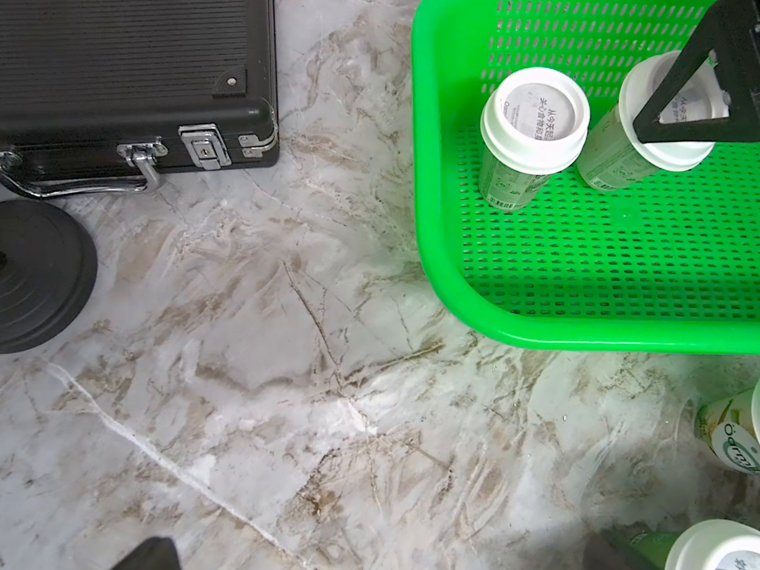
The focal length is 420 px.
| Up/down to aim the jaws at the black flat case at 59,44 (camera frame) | up |
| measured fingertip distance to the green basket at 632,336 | 18.2 centimetres |
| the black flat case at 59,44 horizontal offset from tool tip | left: 23.3 centimetres |
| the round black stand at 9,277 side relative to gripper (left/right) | left |
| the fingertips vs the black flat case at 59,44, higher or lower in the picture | lower |
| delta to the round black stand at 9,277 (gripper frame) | left: 26.1 centimetres, down: 2.5 centimetres and forward: 21.4 centimetres |
